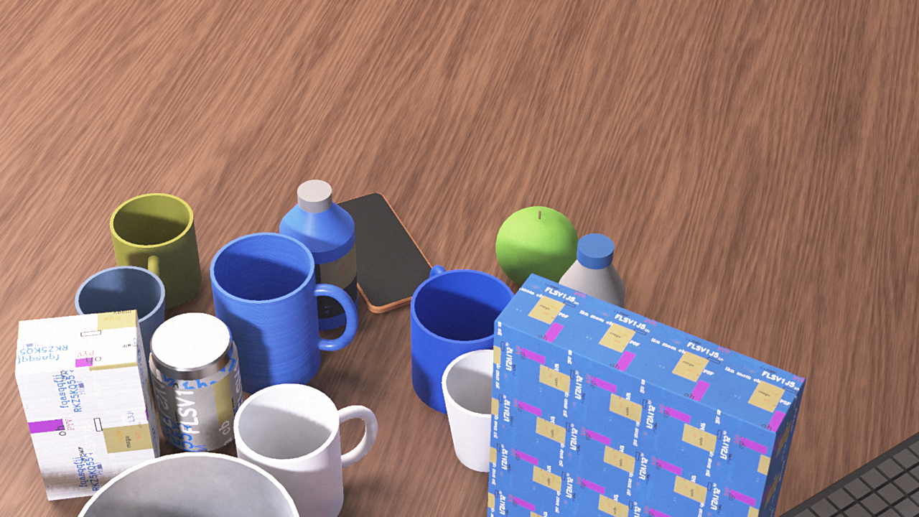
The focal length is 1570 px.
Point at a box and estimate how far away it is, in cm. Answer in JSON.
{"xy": [86, 399], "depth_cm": 121.8}
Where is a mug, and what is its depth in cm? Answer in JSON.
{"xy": [278, 324], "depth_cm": 132.3}
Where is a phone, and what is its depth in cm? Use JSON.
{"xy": [384, 254], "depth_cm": 150.4}
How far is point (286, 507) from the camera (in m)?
1.185
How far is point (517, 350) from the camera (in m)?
1.068
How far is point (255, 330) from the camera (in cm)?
132.4
